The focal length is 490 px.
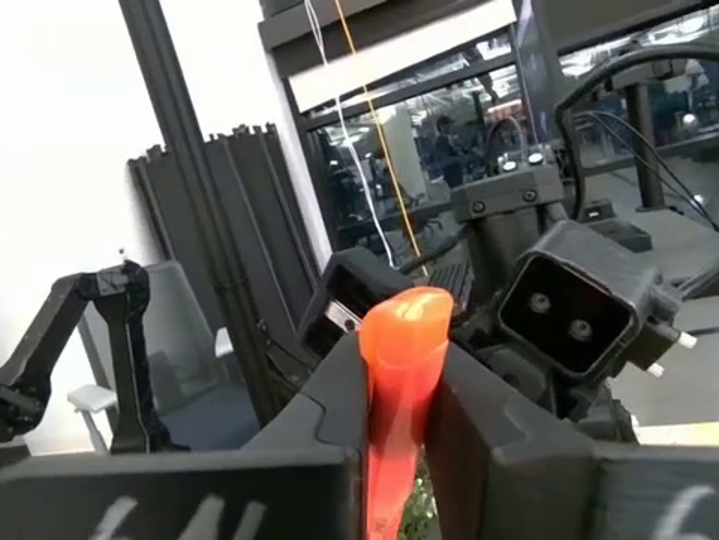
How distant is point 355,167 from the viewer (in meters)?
3.596

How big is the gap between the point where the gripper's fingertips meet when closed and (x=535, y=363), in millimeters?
97

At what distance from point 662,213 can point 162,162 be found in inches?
108.61

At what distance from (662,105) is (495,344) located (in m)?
3.414

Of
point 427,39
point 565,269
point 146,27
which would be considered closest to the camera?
point 565,269

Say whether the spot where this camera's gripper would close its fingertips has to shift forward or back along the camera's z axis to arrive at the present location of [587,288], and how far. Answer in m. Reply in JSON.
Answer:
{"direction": "forward", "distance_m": 0.073}

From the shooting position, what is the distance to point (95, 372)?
1.873m

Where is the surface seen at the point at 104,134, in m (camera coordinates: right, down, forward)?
(-1.566, -0.832, 2.919)

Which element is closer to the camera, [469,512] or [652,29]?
[469,512]

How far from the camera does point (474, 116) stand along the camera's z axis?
130.29 inches

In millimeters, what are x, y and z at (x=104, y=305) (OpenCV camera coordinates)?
(-358, 49, 670)

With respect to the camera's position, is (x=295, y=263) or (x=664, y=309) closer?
(x=664, y=309)

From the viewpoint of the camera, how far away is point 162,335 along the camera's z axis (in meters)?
1.995

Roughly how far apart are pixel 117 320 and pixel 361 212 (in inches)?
120.55

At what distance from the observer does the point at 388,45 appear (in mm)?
3237

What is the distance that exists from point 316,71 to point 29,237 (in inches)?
83.99

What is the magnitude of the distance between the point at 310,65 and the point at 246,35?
19.03 inches

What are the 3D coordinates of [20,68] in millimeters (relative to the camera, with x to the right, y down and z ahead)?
(-1929, -1145, 2685)

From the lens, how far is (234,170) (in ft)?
10.311

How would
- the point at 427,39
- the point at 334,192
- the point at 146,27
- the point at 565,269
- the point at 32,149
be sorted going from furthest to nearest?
the point at 334,192 > the point at 427,39 > the point at 32,149 > the point at 146,27 > the point at 565,269

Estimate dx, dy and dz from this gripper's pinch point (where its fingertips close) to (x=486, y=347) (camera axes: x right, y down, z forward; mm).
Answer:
(41, 12, 84)

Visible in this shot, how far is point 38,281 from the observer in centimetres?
276.7

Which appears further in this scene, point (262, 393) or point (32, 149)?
point (32, 149)

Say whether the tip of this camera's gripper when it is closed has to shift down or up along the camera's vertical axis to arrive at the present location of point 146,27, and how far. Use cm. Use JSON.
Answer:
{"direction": "up", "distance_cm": 28.4}

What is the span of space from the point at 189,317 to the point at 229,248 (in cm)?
156.6

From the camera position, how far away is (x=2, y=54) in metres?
2.645

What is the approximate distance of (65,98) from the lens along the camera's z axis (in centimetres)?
279.8
